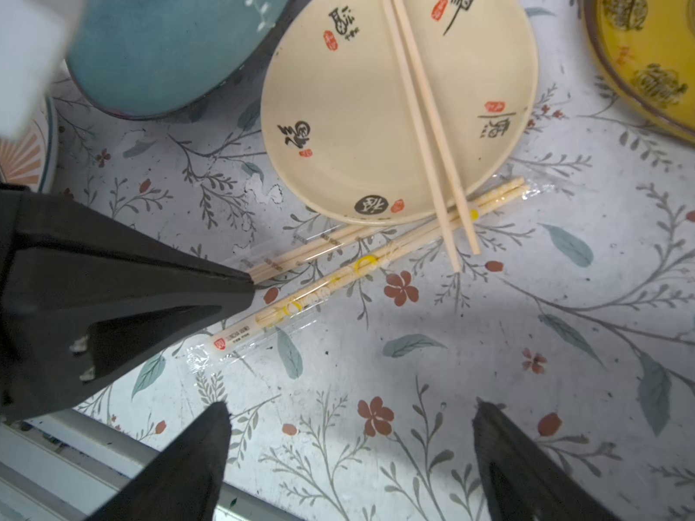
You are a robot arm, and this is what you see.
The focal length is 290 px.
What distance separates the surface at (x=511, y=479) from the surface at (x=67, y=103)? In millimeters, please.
Around 390 millimeters, point to point.

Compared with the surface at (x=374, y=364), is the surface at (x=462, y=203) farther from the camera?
No

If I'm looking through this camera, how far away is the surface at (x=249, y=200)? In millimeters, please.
I'd estimate 194 millimeters.

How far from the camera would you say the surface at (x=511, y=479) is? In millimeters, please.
It's about 77 millimeters away.

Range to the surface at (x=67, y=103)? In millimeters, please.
Its depth is about 261 millimeters.

